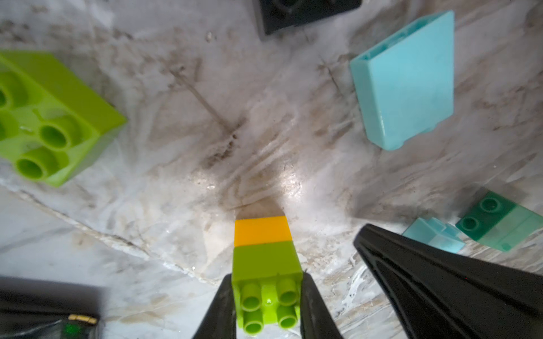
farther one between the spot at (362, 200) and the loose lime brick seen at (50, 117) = spot at (362, 200)
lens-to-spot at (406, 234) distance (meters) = 0.13
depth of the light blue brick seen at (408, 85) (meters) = 0.08
